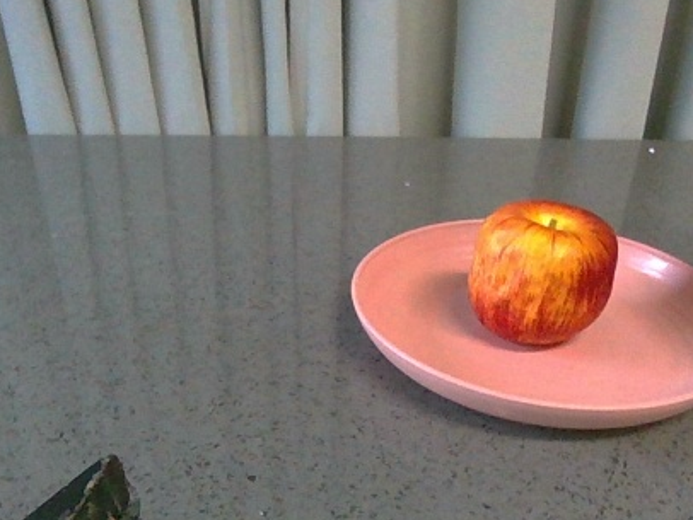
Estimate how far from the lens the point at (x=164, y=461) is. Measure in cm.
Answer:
approximately 26.8 centimetres
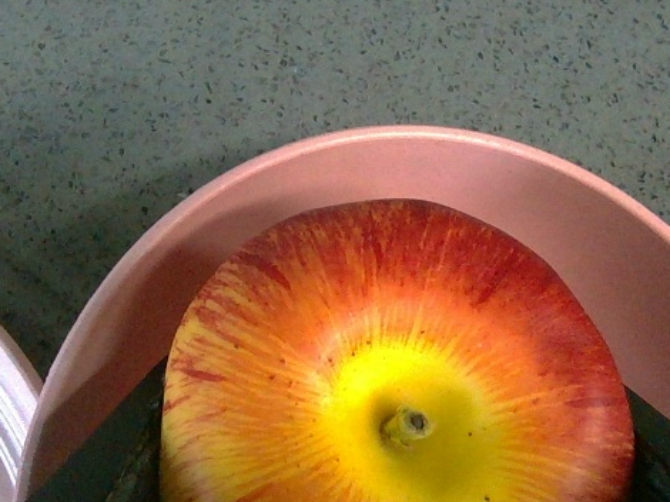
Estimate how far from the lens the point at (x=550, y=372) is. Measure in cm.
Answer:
approximately 7.4 centimetres
